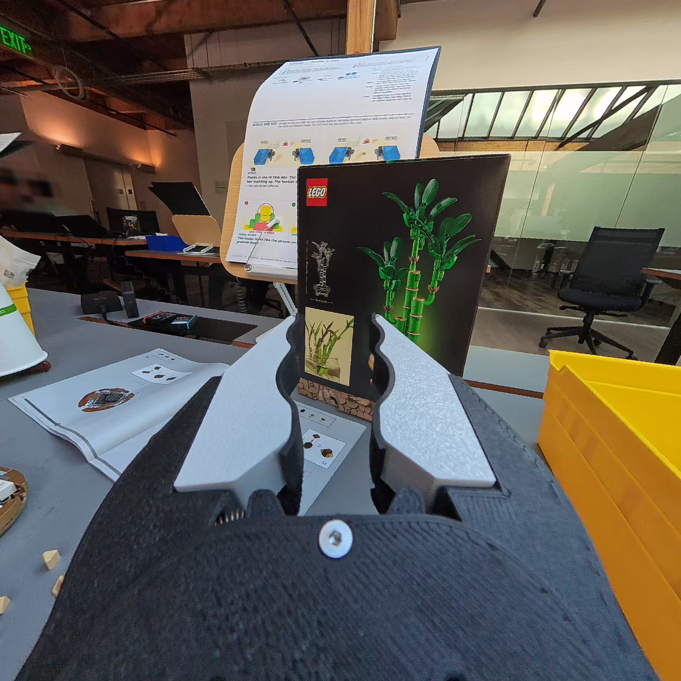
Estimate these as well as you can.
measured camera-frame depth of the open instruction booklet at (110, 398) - 34.7 cm
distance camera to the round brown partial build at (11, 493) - 21.4 cm
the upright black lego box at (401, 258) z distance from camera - 26.5 cm
